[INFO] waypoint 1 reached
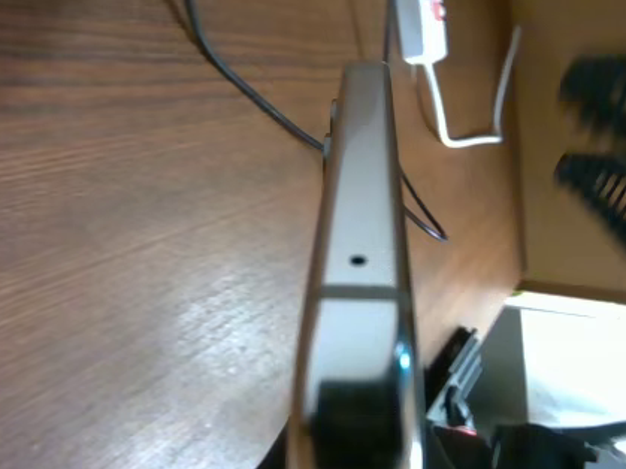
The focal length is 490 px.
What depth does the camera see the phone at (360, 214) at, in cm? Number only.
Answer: 8.3
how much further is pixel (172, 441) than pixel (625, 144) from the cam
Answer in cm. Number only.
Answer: 12.7
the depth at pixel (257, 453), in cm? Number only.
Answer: 32.1
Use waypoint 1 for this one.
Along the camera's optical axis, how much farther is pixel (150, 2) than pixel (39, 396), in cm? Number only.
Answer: 3.5
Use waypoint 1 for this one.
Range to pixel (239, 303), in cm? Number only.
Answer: 30.6
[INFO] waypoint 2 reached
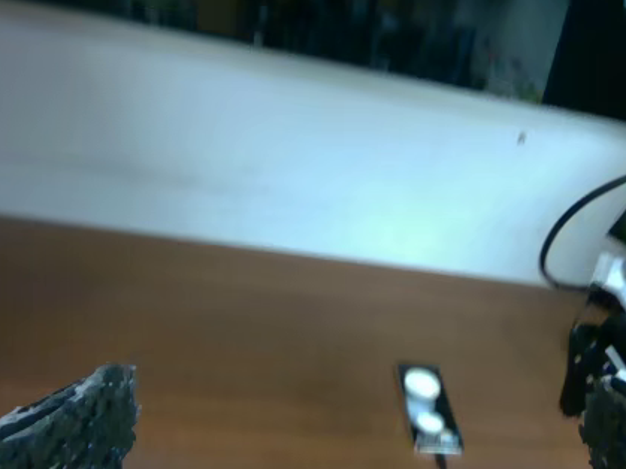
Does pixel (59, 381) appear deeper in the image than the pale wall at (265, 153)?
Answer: no
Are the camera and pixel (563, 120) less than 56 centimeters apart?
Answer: no
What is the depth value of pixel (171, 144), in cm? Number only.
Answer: 93.8
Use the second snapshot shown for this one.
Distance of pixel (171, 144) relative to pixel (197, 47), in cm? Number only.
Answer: 18.6
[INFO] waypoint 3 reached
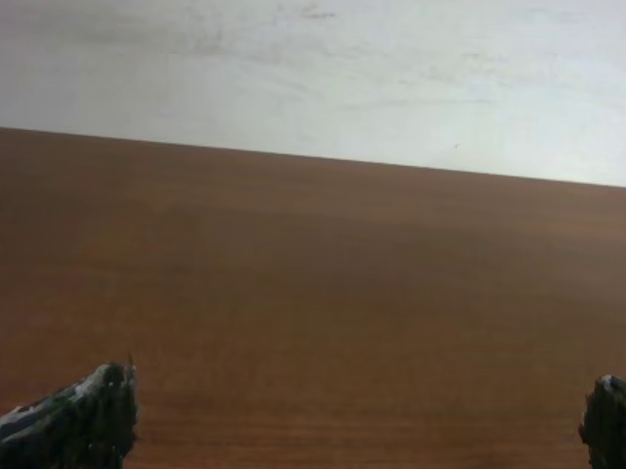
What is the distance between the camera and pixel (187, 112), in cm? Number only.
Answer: 61.9
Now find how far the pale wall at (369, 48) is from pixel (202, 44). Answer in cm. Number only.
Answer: 19.3
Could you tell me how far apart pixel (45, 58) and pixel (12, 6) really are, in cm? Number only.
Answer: 5.9
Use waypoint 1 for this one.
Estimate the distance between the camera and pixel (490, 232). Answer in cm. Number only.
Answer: 68.9
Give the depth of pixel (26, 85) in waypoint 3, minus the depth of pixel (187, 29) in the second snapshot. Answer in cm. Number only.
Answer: -24.3
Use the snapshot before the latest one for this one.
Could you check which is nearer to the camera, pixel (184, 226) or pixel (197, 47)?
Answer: pixel (197, 47)
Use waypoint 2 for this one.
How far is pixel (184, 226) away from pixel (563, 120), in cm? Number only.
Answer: 80.0
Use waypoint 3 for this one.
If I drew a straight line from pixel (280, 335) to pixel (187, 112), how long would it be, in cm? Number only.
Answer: 36.7
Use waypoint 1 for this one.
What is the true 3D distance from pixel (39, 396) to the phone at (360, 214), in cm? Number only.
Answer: 19.6
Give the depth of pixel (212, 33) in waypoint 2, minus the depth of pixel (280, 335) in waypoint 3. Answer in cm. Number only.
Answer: 51.1
